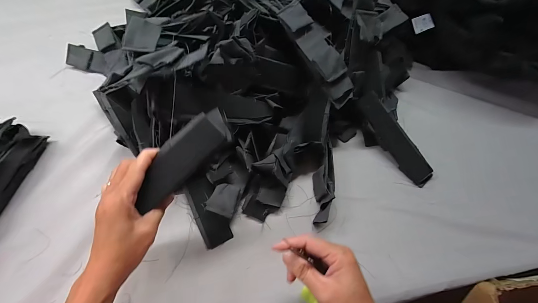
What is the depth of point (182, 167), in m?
0.28
